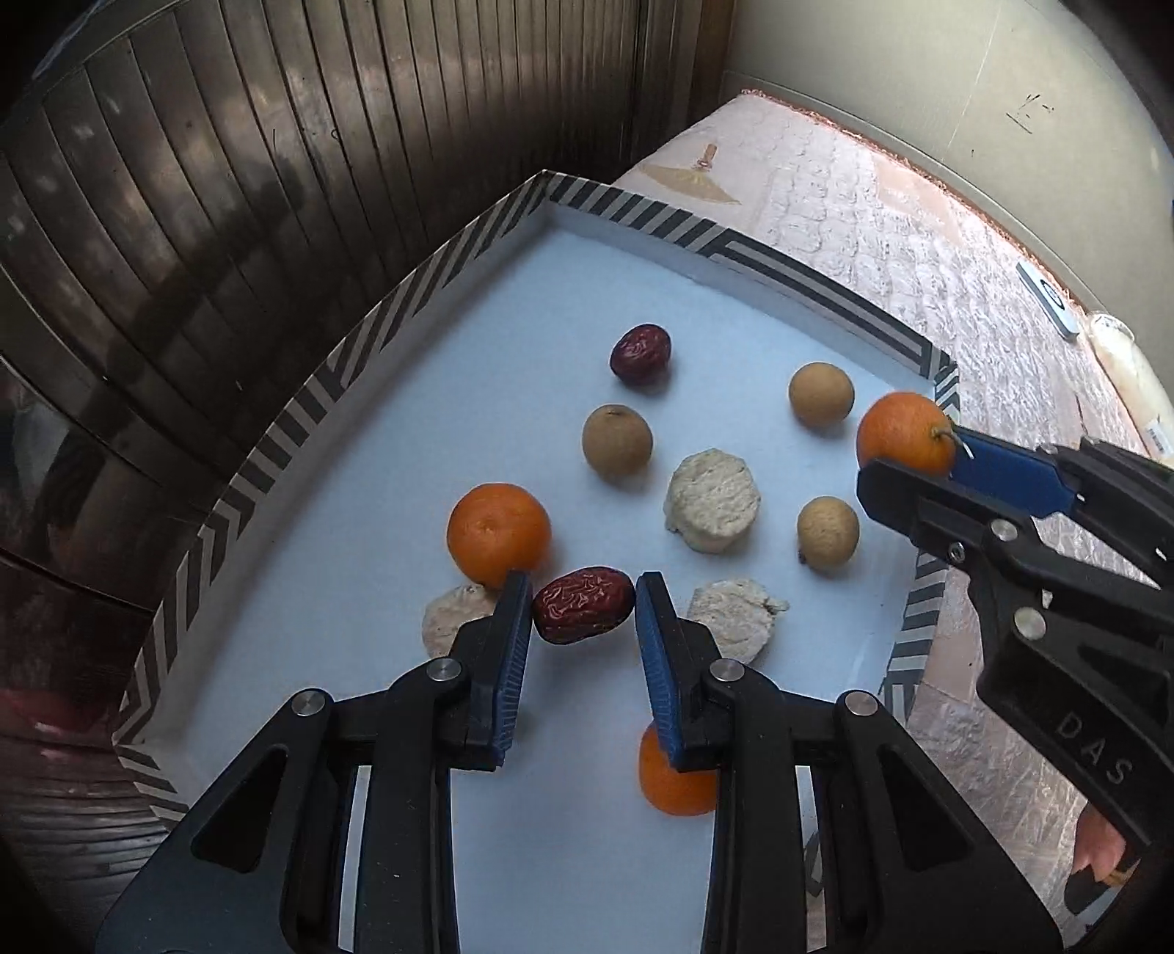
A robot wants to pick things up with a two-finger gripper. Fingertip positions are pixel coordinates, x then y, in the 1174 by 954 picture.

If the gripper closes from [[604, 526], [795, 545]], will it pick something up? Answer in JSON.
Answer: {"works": false, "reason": "blocked"}

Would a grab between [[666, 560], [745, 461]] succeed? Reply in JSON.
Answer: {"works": true}

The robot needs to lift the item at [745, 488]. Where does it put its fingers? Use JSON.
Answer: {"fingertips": [[632, 579], [770, 448]]}

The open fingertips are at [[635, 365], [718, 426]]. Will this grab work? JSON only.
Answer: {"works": false, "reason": "finger_hits_object"}

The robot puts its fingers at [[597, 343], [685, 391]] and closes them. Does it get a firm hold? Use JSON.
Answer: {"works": true}

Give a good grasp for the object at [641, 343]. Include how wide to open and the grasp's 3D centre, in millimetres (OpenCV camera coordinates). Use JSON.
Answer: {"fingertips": [[601, 340], [682, 395]], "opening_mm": 41, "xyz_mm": [24, -46, 178]}

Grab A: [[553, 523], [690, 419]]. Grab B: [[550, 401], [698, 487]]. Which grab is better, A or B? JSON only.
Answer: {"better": "A", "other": "blocked"}

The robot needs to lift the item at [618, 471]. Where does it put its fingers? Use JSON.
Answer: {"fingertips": [[599, 514], [617, 400]]}

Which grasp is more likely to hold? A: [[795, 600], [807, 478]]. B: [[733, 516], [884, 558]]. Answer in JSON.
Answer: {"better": "A", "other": "blocked"}

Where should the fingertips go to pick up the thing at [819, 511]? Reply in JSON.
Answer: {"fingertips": [[784, 486], [843, 594]]}

